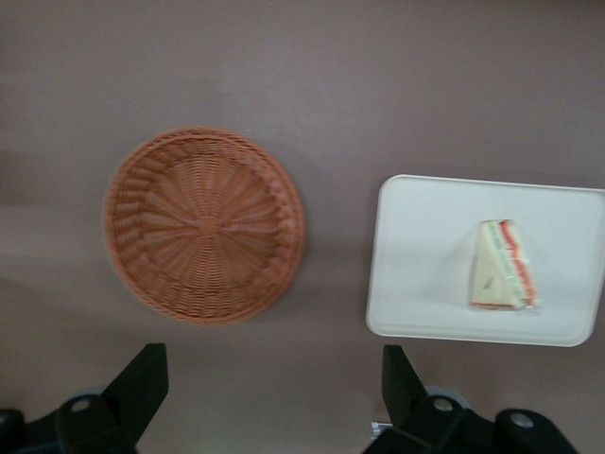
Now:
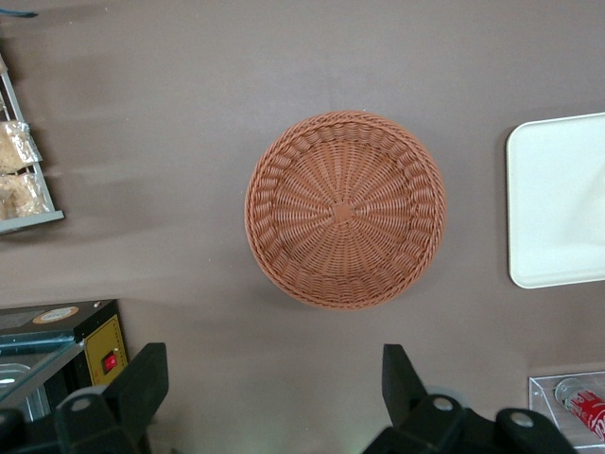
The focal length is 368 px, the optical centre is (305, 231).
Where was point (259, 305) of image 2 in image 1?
[116, 302]
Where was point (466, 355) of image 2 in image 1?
[315, 389]
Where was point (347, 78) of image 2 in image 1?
[236, 96]
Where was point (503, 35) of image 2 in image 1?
[392, 87]
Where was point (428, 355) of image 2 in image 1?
[278, 383]
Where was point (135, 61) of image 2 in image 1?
[22, 31]
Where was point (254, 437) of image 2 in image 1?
hidden
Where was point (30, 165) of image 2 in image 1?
out of view
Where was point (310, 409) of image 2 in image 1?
[153, 416]
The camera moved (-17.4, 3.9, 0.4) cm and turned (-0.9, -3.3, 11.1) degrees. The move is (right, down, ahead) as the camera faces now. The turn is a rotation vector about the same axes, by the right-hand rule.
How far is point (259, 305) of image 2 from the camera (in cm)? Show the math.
Same point in image 1: (116, 302)
Lens distortion: small
Without the rotation = (116, 302) rotated by (0.9, 3.3, -11.1) degrees = (158, 326)
Disparity in x = 158 - 259 = -101 px
Pixels from centre = 158 - 305 = -147 px
Depth = (focal length × move right - pixels from centre × move ahead) / disparity = (368 × (-17.4) - (-147) × 0.4) / (-101) = (-6403.2 - (-58.8)) / (-101) = -6344.4 / (-101) = 62.8 cm
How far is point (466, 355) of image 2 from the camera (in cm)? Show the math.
Same point in image 1: (315, 389)
Lens distortion: small
Without the rotation = (315, 389) rotated by (0.9, 3.3, -11.1) degrees = (366, 376)
Disparity in x = 366 - 466 = -100 px
Pixels from centre = 366 - 305 = 61 px
Depth = (focal length × move right - pixels from centre × move ahead) / disparity = (368 × (-17.4) - 61 × 0.4) / (-100) = (-6403.2 - 24.4) / (-100) = -6427.6 / (-100) = 64.3 cm
